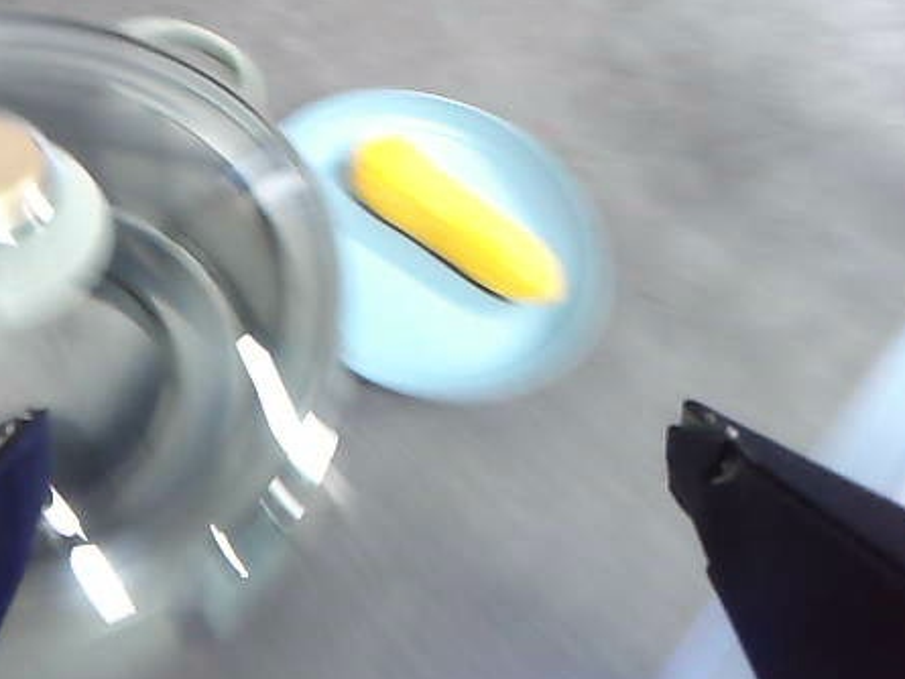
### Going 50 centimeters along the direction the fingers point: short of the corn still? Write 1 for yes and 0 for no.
0

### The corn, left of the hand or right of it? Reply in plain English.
To center on the corn, the arm must translate right.

